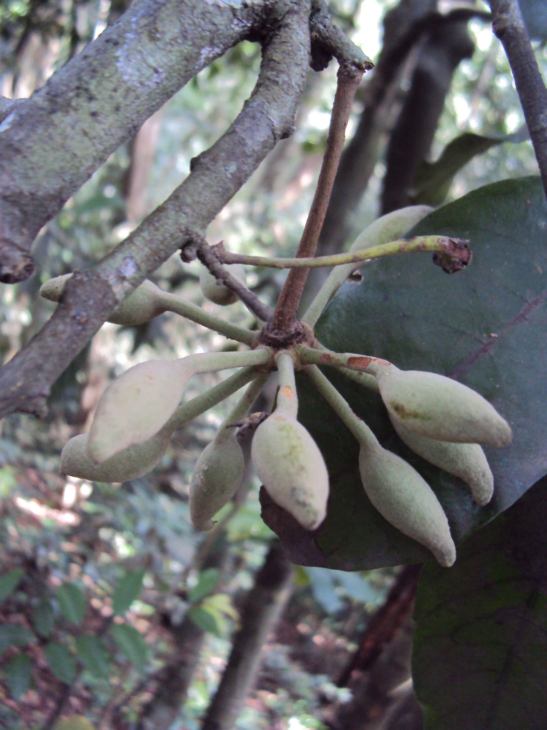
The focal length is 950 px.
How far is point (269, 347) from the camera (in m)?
0.206
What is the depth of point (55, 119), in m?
0.167
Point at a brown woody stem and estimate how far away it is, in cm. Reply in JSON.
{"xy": [319, 197], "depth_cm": 20.6}
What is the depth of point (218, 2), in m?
0.194
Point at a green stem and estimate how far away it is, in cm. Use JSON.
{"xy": [348, 255], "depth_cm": 19.0}
